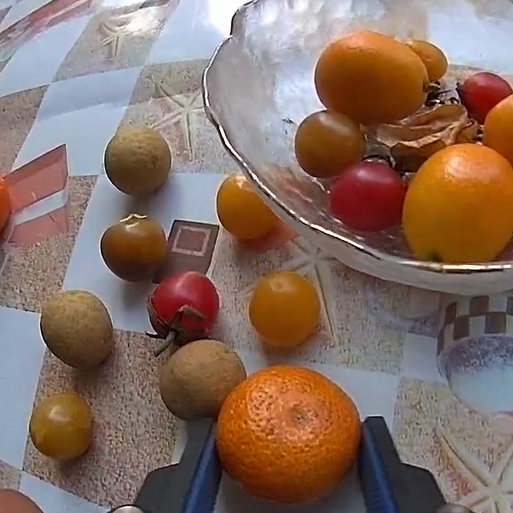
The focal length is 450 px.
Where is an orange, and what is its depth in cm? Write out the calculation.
Location: (288, 427)
Edges: (232, 390), (341, 477)
Size in pixels = sqrt((341 - 232)^2 + (477 - 390)^2) = 139 px
Actual size: about 3.6 cm
Depth = focal length * actual size / size in pixels = 450 * 3.6 / 139 = 11.7 cm
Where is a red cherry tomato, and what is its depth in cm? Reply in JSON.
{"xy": [366, 195], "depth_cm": 12.4}
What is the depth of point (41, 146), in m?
0.194
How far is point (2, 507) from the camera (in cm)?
14.9
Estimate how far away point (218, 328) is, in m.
0.148
